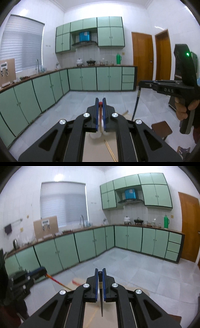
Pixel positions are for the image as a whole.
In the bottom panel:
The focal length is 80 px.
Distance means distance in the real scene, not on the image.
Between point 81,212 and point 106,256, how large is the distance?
1.494 m

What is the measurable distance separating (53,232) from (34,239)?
1.507 ft

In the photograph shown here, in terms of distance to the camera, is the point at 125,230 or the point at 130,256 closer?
the point at 130,256

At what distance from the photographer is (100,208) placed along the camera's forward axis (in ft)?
8.169

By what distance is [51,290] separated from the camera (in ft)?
3.240

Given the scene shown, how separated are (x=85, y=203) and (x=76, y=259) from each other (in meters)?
1.726

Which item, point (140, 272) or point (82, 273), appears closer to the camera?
point (140, 272)

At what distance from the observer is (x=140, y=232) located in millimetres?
1784

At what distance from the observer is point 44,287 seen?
3.381 ft

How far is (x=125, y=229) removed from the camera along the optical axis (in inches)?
83.53

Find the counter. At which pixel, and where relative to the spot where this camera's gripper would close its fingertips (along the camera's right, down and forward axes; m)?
(110, 313), offset (0.051, 0.292, 0.172)

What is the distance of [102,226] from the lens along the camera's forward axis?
6.565 ft

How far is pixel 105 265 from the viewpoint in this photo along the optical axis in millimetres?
1627

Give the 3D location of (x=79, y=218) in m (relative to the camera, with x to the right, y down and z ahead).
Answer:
(-0.618, -0.972, 2.056)

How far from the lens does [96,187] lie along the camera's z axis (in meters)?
2.120

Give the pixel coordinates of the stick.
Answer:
(100, 297)

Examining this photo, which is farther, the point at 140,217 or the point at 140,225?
the point at 140,217

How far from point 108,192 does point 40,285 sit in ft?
10.638

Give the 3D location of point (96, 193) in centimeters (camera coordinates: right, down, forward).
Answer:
(-13.9, -208.3, 219.3)
